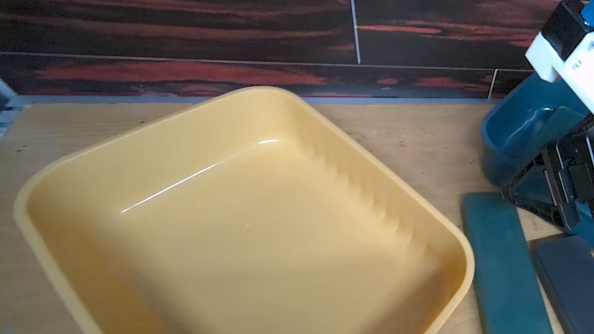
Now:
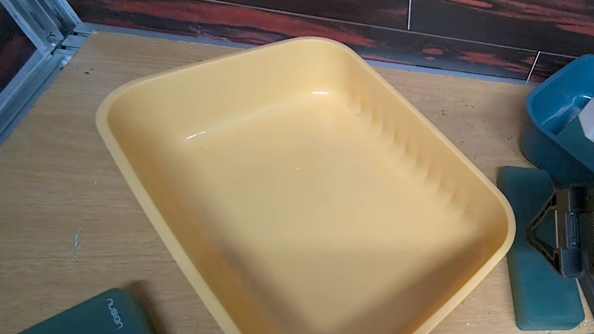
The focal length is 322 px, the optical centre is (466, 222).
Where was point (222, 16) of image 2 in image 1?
[162, 72]
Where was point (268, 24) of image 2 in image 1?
[213, 74]
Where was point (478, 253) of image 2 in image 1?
[442, 287]
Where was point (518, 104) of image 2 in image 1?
[478, 126]
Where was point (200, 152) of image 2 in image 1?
[143, 220]
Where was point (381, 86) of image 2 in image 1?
[328, 130]
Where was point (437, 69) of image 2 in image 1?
[395, 98]
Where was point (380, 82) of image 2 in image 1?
[323, 123]
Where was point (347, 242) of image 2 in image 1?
[304, 297]
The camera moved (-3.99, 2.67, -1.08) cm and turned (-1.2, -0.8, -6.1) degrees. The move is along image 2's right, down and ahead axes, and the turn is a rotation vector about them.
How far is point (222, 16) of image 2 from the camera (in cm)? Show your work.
In image 1: (162, 72)
Lens distortion: small, but non-square pixels can throw off triangulation
Estimated depth ~ 43.1 cm
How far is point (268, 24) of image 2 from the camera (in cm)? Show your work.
In image 1: (213, 74)
Lens distortion: small, but non-square pixels can throw off triangulation
Estimated depth ~ 44.6 cm
